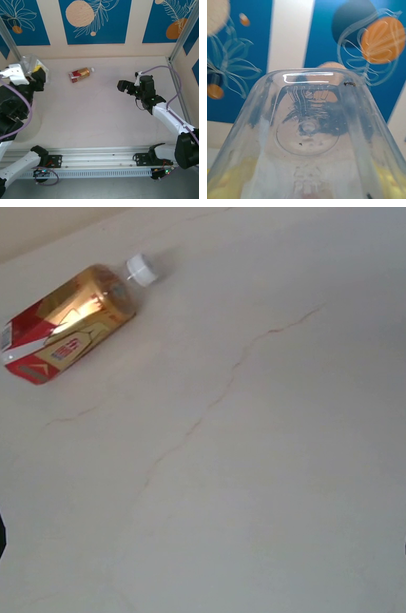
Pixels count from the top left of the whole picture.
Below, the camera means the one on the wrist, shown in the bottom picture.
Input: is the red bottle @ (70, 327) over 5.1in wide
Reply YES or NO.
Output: NO
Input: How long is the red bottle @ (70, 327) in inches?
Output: about 7.1in
